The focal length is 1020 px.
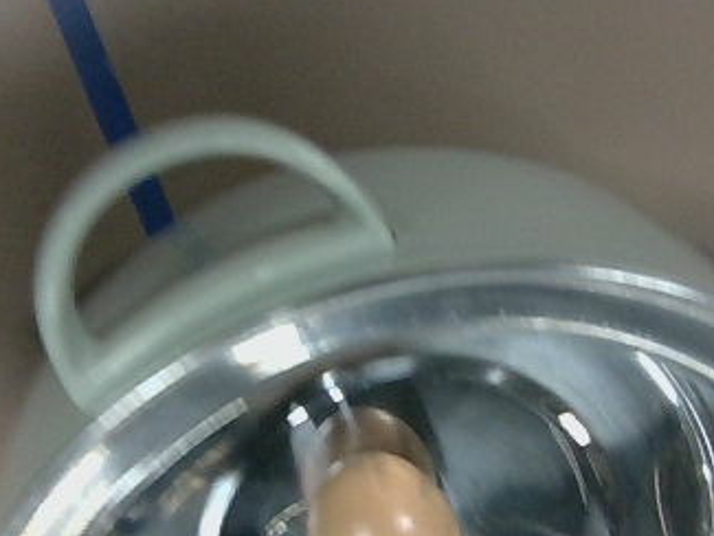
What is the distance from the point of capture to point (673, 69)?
0.313m

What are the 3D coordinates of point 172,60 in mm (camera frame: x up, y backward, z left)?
(60, -296, 53)

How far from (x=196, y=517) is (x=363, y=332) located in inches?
4.62

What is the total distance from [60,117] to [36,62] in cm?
1.6

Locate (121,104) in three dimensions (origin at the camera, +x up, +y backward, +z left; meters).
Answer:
(0.047, -0.298, 0.068)

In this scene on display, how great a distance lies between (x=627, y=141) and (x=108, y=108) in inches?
6.23

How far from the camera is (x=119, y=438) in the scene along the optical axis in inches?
7.87

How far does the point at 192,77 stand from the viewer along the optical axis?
298 mm

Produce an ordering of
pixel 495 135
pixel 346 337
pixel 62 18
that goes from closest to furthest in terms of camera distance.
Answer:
pixel 346 337
pixel 62 18
pixel 495 135

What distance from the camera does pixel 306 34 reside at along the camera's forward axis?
0.298 m

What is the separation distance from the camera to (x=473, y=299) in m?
0.199

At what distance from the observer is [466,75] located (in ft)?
1.006

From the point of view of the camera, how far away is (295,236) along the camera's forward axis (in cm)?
20.1

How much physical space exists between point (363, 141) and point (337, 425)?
86 millimetres

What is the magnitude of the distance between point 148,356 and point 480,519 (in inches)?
5.96

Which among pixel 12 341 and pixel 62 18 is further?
pixel 12 341

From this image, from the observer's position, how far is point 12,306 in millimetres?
312

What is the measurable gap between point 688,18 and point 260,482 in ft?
0.622

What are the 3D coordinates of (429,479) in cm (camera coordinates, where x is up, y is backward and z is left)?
(-5.5, -26.2, -1.9)

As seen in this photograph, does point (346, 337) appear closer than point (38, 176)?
Yes

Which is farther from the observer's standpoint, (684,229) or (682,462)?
(684,229)

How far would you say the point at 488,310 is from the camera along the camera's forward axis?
0.201 metres

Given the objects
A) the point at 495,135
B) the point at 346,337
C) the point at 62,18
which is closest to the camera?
the point at 346,337
